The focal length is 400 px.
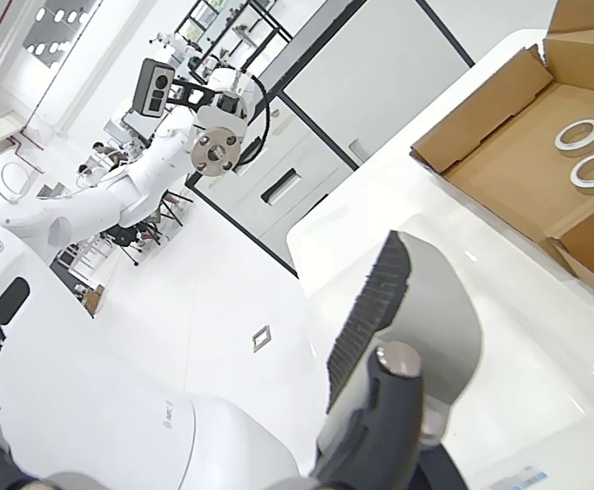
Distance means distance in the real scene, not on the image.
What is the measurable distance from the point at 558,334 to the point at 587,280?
5.5cm

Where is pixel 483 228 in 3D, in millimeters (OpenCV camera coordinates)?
(232, -19, 582)

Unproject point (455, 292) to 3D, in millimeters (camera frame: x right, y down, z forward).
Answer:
(31, 10, 92)

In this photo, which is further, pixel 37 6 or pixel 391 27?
pixel 37 6

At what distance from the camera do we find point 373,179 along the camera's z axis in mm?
870

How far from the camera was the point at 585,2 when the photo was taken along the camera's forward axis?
2.054ft

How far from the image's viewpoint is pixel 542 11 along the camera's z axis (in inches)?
86.51

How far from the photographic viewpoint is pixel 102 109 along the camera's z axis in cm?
529.0

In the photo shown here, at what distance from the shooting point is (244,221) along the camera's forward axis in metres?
1.174

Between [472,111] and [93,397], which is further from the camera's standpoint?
[472,111]

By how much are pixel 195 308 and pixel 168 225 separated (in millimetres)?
1608

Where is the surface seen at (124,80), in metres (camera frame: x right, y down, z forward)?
(-2.487, -2.372, 5.307)

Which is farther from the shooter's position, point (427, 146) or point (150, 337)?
point (150, 337)

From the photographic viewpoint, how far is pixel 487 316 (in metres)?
0.492

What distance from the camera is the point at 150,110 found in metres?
0.477

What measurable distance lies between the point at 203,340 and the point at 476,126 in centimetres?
232.9

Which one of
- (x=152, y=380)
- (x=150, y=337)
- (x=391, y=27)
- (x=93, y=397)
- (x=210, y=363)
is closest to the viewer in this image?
(x=93, y=397)

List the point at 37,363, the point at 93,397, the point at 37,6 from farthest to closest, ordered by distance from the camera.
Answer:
the point at 37,6 > the point at 93,397 > the point at 37,363

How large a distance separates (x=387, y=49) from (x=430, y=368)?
109.3 cm

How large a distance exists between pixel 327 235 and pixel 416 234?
0.792 feet

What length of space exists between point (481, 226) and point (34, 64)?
6.419 meters

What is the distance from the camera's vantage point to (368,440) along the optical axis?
0.068 meters

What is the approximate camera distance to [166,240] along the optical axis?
4437 millimetres
